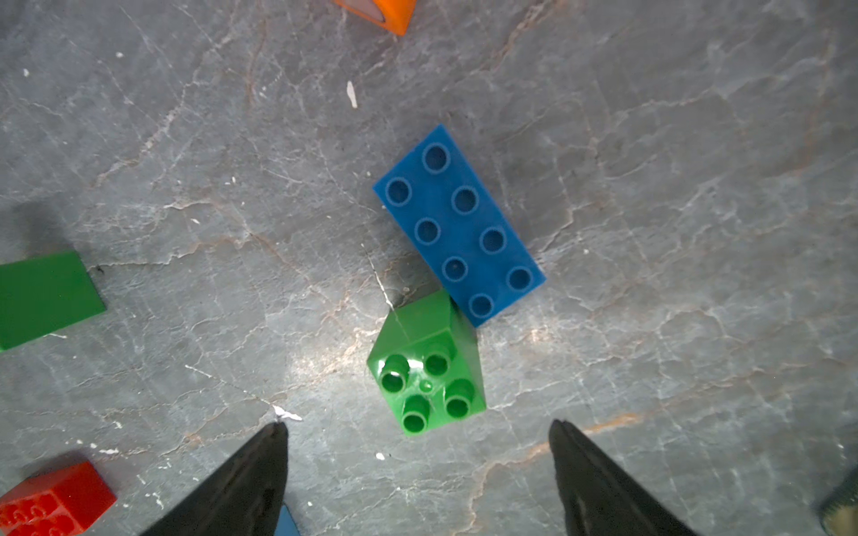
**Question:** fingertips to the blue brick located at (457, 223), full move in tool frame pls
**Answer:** 0.5 in to the right, 2.1 in up and 1.5 in forward

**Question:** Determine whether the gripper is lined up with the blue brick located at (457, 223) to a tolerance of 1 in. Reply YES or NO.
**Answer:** NO

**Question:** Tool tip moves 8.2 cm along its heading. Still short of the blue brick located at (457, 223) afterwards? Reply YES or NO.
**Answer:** NO

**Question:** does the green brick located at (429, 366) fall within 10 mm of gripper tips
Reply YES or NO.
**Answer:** NO

